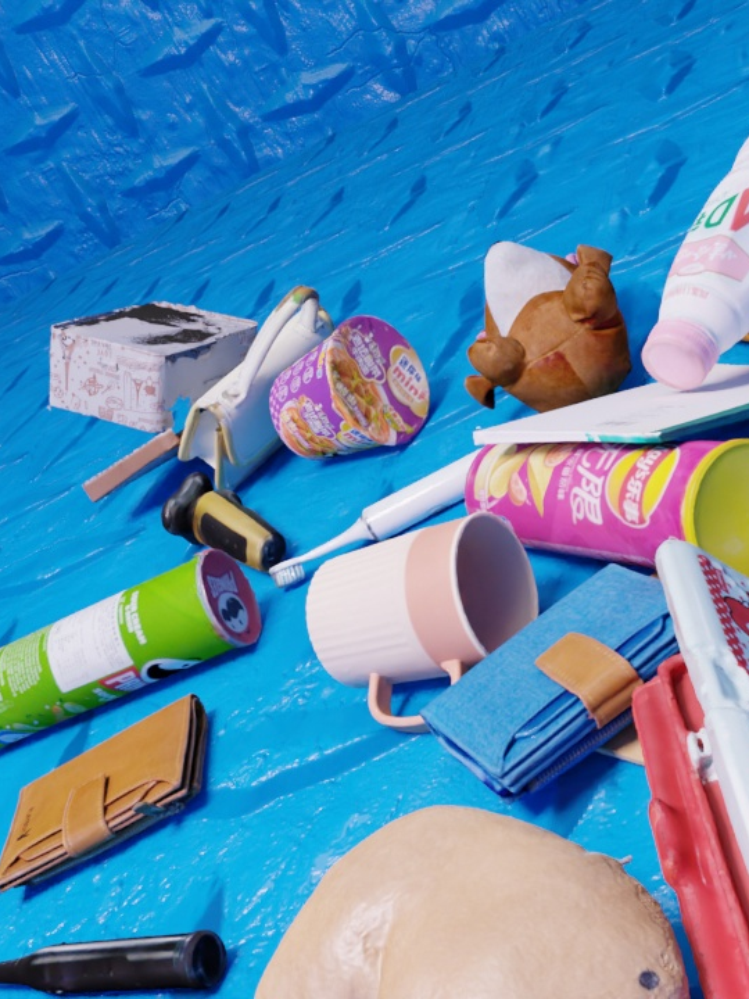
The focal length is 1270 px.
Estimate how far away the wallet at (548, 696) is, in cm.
61.6
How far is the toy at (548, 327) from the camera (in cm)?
95.8
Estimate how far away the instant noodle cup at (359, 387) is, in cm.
105.8
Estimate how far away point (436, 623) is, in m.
0.66
